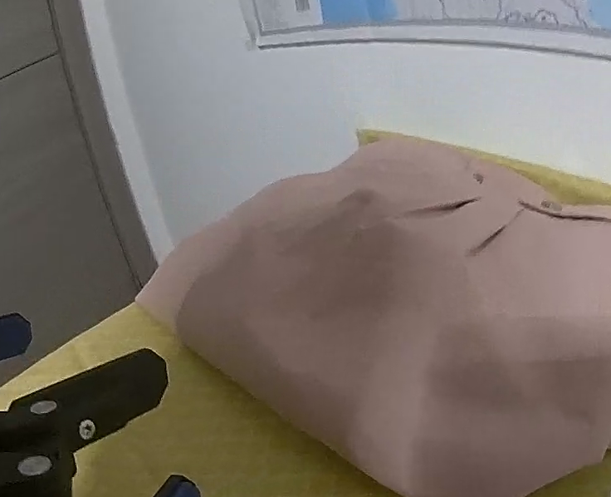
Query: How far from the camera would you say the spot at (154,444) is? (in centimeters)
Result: It's roughly 27.5 centimeters from the lens.
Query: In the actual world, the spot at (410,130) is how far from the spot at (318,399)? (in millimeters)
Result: 313 millimeters
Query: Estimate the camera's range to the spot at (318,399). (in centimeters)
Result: Depth: 22.3 centimeters.
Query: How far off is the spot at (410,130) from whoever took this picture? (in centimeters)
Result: Roughly 46.4 centimeters from the viewpoint.
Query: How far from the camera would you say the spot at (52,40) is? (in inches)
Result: 42.3 inches.
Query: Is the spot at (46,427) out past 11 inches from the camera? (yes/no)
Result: No
